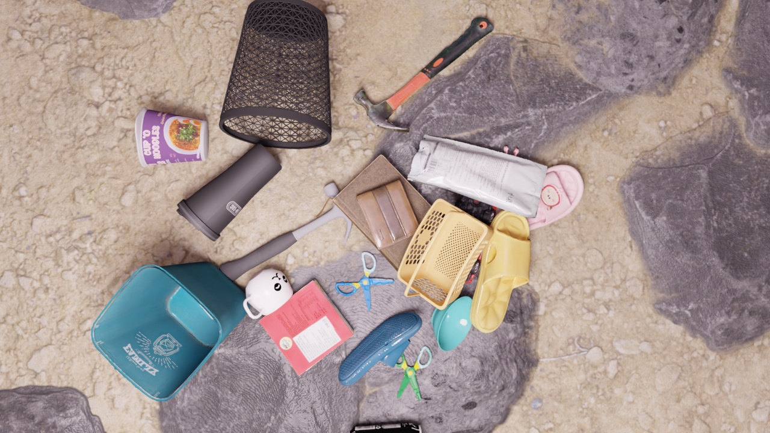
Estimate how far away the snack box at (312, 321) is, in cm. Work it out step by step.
Edges: (277, 347), (334, 306)
Actual span across the line of sight ≈ 14.8 cm
Apparent span = √((334 − 277)² + (347 − 306)²) = 70 px
Focal length ≈ 550 px
Distance = focal length × actual span / apparent span = 550 × 14.8 / 70 = 116.3 cm
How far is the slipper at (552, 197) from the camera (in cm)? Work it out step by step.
Edges: (565, 164), (539, 228)
Actual span across the line of sight ≈ 14.5 cm
Apparent span = √((565 − 539)² + (228 − 164)²) = 69 px
Distance = focal length × actual span / apparent span = 550 × 14.5 / 69 = 115.6 cm
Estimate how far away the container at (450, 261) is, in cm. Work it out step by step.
Edges: (455, 206), (407, 297)
Actual span across the line of sight ≈ 19.7 cm
Apparent span = √((455 − 407)² + (297 − 206)²) = 103 px
Distance = focal length × actual span / apparent span = 550 × 19.7 / 103 = 105.2 cm
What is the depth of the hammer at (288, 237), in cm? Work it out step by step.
Edges: (225, 275), (339, 189)
Actual span across the line of sight ≈ 30.1 cm
Apparent span = √((339 − 225)² + (275 − 189)²) = 143 px
Distance = focal length × actual span / apparent span = 550 × 30.1 / 143 = 115.8 cm
